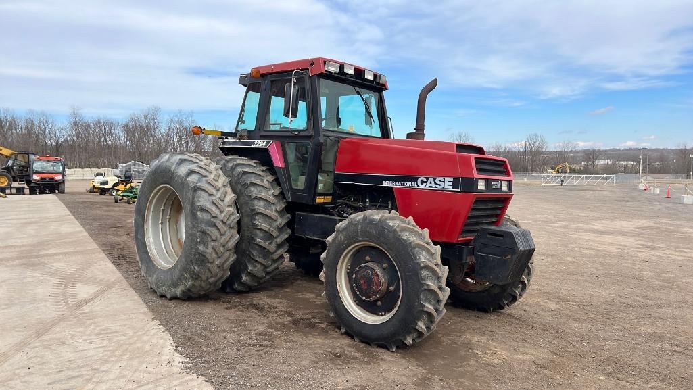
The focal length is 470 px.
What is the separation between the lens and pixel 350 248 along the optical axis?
4391 mm

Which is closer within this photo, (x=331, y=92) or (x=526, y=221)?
(x=331, y=92)

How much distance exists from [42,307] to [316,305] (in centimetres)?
300

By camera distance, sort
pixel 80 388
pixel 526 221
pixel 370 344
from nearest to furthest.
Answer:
pixel 80 388, pixel 370 344, pixel 526 221

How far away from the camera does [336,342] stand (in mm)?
4309

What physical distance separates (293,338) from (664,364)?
3297 mm

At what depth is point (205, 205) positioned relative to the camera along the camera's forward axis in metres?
5.05

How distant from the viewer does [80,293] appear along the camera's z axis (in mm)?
5789

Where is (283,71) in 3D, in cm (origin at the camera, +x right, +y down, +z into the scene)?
(-78, -153, 585)

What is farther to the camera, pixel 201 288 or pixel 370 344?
pixel 201 288

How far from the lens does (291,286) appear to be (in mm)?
6297

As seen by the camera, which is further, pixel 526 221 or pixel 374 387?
pixel 526 221

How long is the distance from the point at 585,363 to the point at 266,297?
11.5 feet

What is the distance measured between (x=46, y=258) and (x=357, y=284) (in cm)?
618

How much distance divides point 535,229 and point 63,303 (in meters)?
11.8

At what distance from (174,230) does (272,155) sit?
69.2 inches

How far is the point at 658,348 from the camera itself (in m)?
4.52

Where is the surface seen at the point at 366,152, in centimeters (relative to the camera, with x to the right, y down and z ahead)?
(21, -46, 503)

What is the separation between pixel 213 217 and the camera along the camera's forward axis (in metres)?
5.02

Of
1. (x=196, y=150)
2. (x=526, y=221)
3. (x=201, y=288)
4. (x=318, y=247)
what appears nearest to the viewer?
(x=201, y=288)

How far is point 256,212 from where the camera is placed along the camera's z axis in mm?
5352

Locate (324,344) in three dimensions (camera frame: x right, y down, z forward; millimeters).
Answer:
(-195, 1349, 4242)

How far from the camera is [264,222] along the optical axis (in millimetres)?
5352
